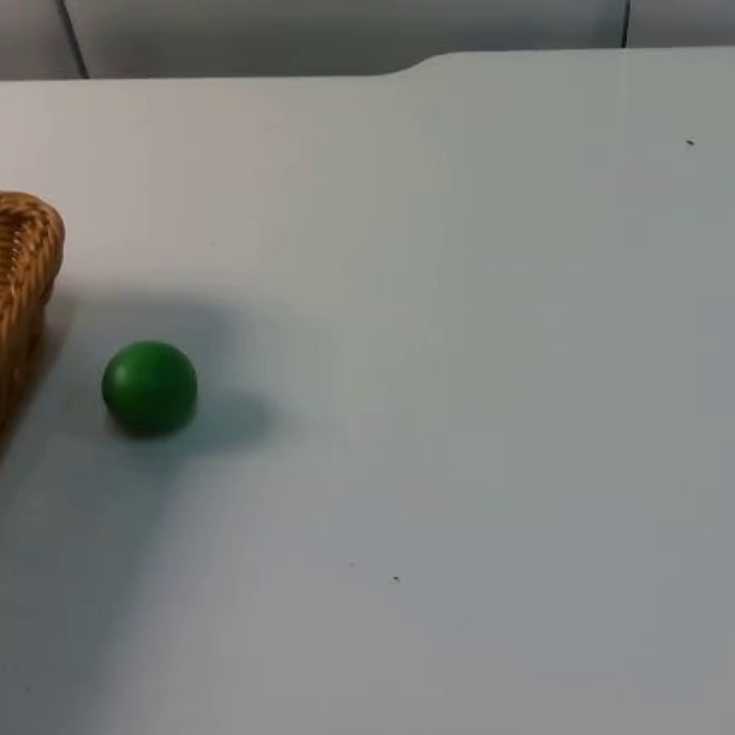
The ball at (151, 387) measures 43 mm across.
